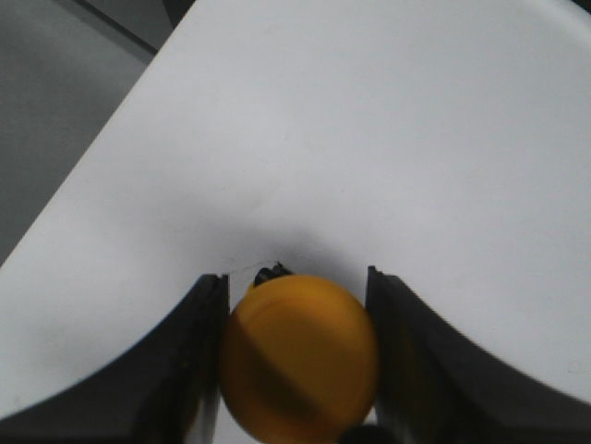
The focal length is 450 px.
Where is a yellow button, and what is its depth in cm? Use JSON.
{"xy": [298, 353], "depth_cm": 10.7}
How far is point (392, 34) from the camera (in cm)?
20.3
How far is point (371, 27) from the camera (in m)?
0.202
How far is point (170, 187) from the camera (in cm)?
18.8
